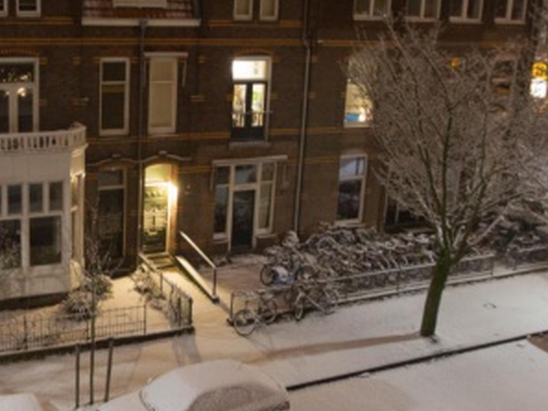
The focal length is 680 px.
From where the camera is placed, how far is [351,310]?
67.6 feet

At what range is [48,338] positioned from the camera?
53.4 ft

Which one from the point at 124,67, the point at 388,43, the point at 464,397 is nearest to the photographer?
the point at 464,397

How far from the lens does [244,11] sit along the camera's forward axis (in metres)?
22.2

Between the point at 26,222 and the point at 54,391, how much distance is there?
5331 mm

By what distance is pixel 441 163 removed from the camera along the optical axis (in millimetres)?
17732

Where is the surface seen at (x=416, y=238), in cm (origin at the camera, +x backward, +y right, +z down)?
(-2445, 444, 102)

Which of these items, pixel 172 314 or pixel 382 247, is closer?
pixel 172 314

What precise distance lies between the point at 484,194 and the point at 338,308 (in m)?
5.18

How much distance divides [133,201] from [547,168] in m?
11.2

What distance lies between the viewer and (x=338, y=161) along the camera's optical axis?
992 inches

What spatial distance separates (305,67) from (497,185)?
7909 mm

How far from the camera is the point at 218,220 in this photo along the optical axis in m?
23.3

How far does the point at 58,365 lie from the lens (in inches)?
620

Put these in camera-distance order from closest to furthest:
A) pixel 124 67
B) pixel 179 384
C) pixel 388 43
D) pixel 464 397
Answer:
pixel 179 384
pixel 464 397
pixel 124 67
pixel 388 43

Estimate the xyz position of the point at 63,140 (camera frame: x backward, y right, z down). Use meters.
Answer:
(-18.23, -5.80, -1.78)

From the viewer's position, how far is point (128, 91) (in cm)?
2050

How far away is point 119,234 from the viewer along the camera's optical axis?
21289 millimetres

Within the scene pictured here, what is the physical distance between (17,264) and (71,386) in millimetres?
4844

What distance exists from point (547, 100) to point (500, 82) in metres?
2.40

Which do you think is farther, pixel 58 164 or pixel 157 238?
pixel 157 238

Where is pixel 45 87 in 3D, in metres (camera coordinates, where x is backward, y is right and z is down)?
(-19.04, -6.66, -3.46)
